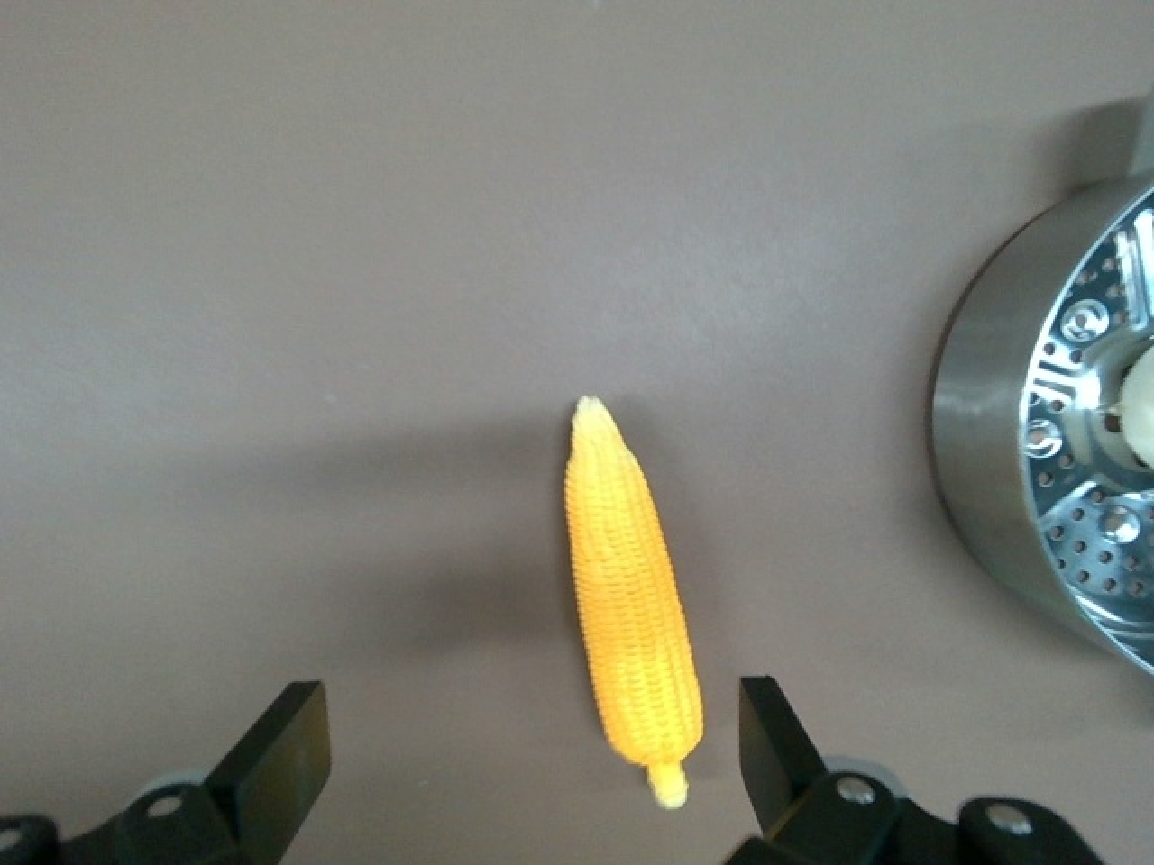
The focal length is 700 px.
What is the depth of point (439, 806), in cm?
36.5
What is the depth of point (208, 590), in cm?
35.7
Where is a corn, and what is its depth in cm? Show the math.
Pixel: (646, 692)
Endpoints: (585, 399), (671, 808)
Size in pixels = sqrt((671 - 585)**2 + (808 - 399)**2) = 418 px
Real size ~ 19.9 cm
Distance from the camera = focal length * real size / size in pixels = 700 * 19.9 / 418 = 33.3 cm
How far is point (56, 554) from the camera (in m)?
0.357
